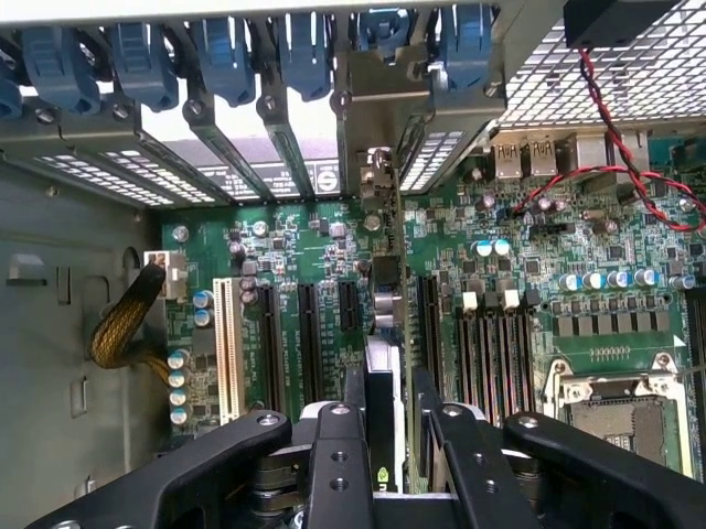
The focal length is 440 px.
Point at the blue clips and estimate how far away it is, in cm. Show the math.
Position in the image: (220, 54)
Endpoints: (201, 67), (249, 56)
Size in the image = sqrt((249 - 201)^2 + (67 - 56)^2) = 49 px
True size: about 1.2 cm
Depth = focal length * true size / size in the image = 440 * 1.2 / 49 = 10.8 cm
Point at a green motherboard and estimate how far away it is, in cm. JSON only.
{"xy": [530, 276], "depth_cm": 22.7}
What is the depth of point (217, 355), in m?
0.212
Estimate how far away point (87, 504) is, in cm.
7.4
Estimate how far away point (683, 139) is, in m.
0.220
